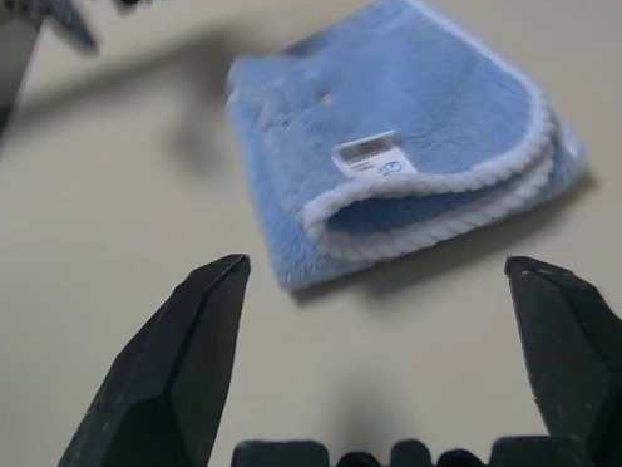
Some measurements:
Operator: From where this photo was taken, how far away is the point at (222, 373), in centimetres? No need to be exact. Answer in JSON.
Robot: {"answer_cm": 10}
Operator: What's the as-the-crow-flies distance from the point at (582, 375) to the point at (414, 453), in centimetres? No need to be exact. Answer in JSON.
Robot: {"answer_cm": 4}
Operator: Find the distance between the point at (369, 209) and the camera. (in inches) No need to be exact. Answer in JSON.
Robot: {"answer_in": 8}
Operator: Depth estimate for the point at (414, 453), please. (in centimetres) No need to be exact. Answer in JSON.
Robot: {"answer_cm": 6}
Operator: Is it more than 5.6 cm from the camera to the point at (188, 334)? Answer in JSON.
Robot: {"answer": true}
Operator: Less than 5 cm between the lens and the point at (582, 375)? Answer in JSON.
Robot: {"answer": false}
